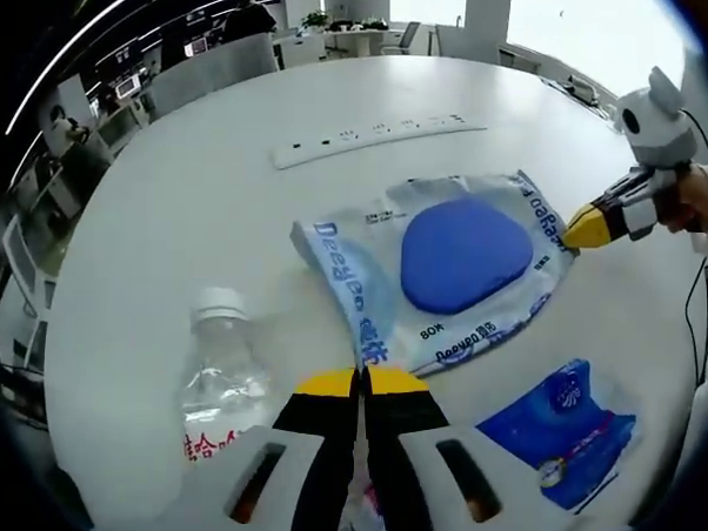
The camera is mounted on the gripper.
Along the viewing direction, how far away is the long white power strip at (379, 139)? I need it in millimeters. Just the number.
252
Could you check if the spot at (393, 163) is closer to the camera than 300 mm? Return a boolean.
true
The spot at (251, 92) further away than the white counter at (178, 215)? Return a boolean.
true
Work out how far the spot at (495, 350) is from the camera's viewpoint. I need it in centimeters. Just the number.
12.5
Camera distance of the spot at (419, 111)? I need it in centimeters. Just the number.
30.0
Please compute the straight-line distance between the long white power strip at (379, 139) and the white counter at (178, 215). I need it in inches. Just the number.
9.2
